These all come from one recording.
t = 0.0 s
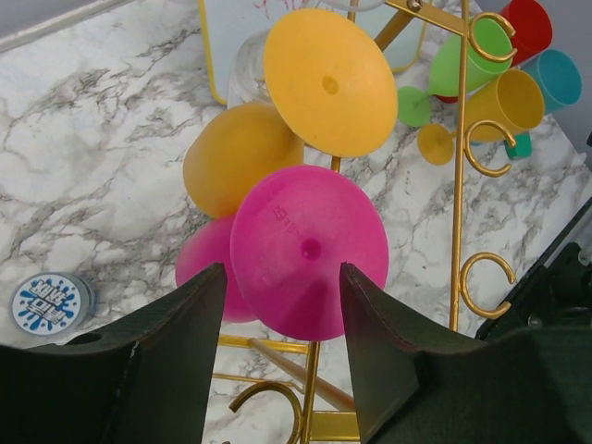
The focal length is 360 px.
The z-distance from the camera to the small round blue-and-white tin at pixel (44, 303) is 353 mm.
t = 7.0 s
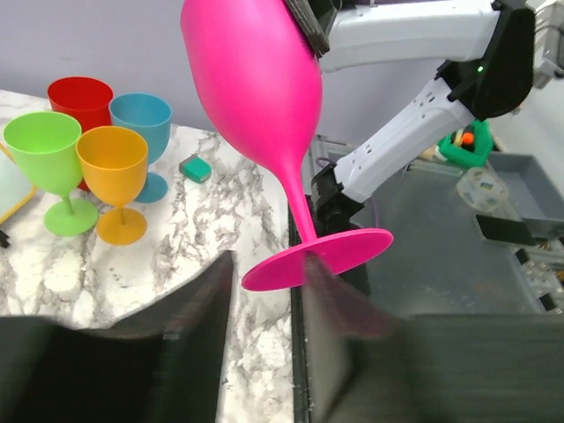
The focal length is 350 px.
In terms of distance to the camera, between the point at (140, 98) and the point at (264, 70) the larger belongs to the point at (140, 98).
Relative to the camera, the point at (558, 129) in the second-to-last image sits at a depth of 728 mm.
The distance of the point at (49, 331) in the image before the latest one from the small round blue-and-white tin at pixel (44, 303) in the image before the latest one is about 28 mm.
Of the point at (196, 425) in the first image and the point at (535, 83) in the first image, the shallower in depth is the point at (196, 425) in the first image.
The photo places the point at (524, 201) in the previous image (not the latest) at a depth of 667 mm.
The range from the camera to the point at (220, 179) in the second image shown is 684 mm.
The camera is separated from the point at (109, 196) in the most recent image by 456 mm.
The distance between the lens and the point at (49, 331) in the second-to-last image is 351 mm.
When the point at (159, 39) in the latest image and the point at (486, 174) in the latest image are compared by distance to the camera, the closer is the point at (159, 39) in the latest image.
